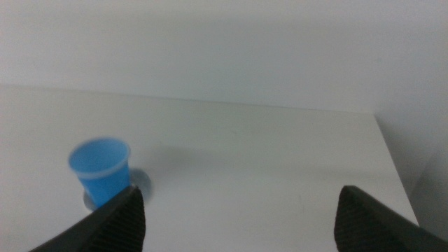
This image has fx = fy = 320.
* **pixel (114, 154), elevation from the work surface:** 6.2 cm
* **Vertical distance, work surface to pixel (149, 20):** 15.9 cm
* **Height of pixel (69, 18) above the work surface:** 15.5 cm
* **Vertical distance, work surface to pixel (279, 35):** 14.3 cm
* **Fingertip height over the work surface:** 23.6 cm
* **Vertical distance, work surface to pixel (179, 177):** 0.0 cm
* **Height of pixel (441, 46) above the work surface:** 13.9 cm
